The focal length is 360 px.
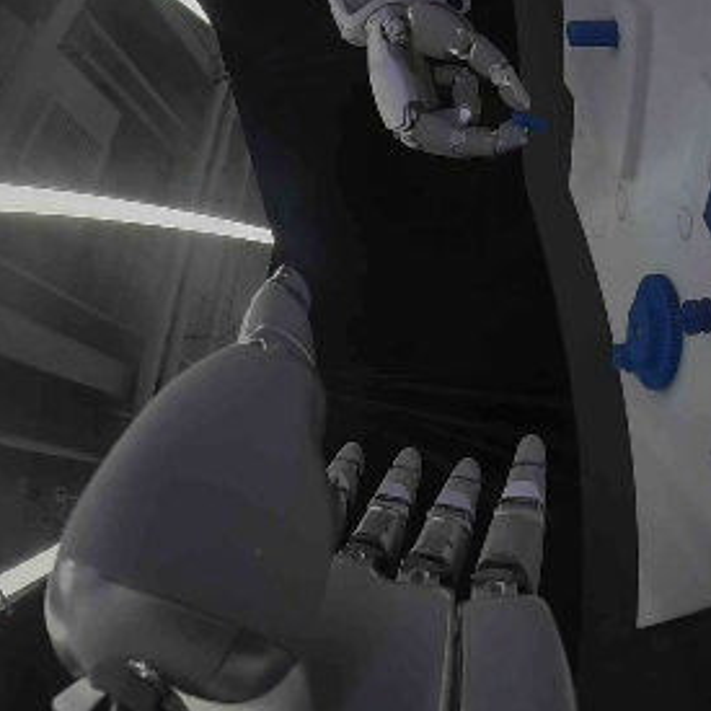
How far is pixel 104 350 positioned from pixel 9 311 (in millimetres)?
876

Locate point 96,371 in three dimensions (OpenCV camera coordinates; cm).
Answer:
(-196.5, 11.2, 217.8)

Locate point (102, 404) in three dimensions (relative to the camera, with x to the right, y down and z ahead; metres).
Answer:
(-2.087, 0.355, 2.378)

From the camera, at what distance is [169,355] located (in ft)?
8.657

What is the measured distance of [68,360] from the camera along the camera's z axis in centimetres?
193.9

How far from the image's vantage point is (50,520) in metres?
1.949

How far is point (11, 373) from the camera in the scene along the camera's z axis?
5.296ft

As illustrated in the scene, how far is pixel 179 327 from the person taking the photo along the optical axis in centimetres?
267.2

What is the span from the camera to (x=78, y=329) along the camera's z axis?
2.070m

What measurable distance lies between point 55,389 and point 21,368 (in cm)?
31.3

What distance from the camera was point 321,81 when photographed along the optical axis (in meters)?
1.177

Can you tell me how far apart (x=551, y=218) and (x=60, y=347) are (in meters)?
2.745

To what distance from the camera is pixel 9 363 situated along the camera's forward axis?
1.588m

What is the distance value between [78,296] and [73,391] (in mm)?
644

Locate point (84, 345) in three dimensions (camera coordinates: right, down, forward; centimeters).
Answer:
(-198.7, -5.0, 204.9)

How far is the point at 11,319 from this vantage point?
4.947 feet

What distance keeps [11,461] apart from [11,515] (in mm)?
371
